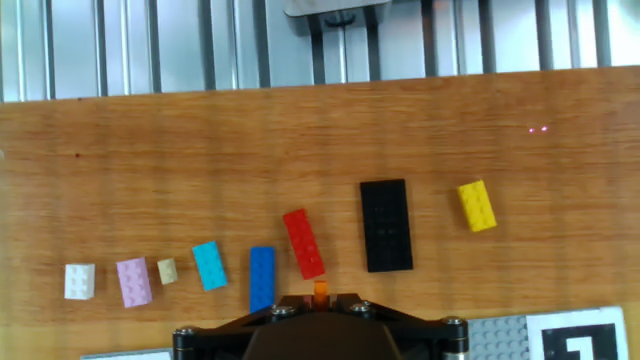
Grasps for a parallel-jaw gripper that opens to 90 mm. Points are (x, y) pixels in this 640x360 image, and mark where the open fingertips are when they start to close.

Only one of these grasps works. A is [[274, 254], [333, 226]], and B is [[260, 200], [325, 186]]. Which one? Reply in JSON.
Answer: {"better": "A", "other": "misses"}

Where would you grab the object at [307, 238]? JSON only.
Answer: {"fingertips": [[279, 251], [330, 234]]}

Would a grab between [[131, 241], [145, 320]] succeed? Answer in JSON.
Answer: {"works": true}

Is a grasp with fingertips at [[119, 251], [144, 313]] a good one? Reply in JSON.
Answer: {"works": true}

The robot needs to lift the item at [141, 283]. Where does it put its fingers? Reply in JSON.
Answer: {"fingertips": [[123, 240], [152, 319]]}

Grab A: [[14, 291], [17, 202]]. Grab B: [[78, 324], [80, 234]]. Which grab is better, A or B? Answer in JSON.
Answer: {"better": "B", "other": "misses"}

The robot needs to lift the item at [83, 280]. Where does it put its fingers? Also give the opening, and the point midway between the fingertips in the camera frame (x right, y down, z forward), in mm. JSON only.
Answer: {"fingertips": [[57, 278], [108, 280]], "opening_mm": 38, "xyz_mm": [-174, 67, 328]}

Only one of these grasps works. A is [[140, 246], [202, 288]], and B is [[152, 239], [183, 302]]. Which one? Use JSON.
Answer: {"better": "B", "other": "blocked"}

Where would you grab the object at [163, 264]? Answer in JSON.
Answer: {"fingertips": [[166, 232], [174, 308]]}

